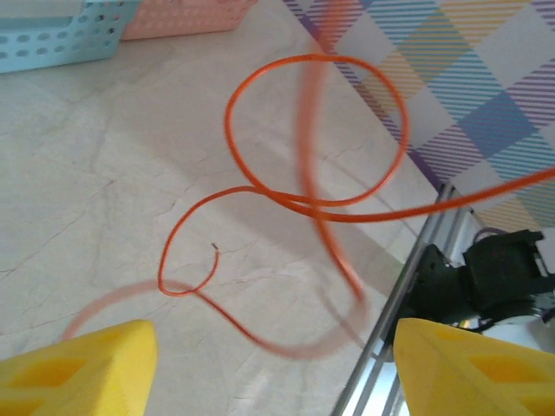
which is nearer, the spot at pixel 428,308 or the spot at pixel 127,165 Measured from the camera, the closer of the spot at pixel 428,308 and the spot at pixel 127,165 is the spot at pixel 127,165.
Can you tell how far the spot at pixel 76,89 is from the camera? The camera is separated from the spot at pixel 76,89 by 302mm.
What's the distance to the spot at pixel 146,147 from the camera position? The spot at pixel 146,147 lies at roughly 317mm from the camera.
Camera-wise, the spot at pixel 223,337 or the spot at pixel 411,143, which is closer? Looking at the spot at pixel 223,337 and the spot at pixel 411,143, the camera sits closer to the spot at pixel 223,337.
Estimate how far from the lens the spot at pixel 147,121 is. The range from the camera to the spot at pixel 147,121 is 331mm.
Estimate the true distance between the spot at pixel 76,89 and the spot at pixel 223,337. The straight-line distance between the spot at pixel 76,89 and the spot at pixel 223,337 is 253mm.
